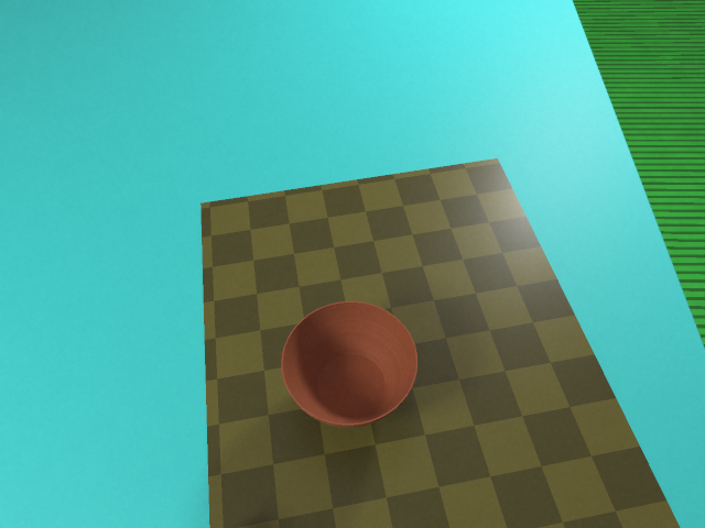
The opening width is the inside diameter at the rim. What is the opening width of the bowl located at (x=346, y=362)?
~10 cm

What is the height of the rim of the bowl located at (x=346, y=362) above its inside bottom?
~5 cm

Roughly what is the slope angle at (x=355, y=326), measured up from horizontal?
~63°

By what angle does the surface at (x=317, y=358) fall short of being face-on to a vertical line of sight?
~55°

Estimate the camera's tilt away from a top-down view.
~36°

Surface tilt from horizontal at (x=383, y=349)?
~58°

